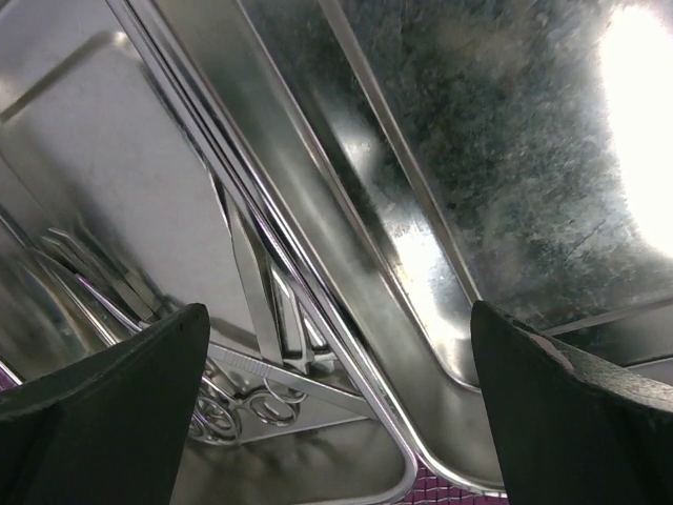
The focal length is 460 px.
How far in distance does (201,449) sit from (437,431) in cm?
16.0

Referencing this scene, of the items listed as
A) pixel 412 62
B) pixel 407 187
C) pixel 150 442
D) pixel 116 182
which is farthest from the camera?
pixel 116 182

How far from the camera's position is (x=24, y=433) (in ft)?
0.21

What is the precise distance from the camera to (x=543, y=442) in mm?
93

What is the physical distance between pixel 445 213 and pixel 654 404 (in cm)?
10.7

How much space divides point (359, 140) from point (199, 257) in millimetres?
92

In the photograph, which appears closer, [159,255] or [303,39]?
[303,39]

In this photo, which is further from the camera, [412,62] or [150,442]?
[412,62]

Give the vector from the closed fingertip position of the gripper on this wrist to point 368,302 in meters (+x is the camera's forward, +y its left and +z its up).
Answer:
(0.017, -0.011, 0.001)

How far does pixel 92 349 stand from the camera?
246 millimetres

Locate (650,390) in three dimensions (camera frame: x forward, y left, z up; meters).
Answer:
(0.076, -0.054, -0.024)

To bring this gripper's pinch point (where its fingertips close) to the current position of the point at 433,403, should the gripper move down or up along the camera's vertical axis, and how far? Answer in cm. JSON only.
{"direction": "down", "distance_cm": 4.0}

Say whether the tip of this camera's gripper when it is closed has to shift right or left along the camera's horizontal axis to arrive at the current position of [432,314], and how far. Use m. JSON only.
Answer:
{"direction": "right", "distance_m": 0.040}

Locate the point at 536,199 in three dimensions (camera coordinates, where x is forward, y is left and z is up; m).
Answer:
(0.156, -0.069, 0.018)

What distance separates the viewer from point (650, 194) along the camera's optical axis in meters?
0.15

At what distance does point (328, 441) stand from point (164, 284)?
0.380 ft

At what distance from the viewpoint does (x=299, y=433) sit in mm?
245

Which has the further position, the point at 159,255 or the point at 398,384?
the point at 159,255

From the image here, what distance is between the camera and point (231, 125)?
0.406ft

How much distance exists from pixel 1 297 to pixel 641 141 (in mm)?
268

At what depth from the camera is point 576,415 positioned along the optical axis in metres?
0.08

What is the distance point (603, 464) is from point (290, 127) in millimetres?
136

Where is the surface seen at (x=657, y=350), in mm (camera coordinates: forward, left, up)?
(173, -125, -38)

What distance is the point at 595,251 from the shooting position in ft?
0.52

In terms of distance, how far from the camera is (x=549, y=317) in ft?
0.58

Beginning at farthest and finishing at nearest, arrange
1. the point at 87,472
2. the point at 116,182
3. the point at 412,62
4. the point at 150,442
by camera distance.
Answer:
the point at 116,182, the point at 412,62, the point at 150,442, the point at 87,472

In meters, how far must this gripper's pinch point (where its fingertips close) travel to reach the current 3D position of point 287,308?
0.06
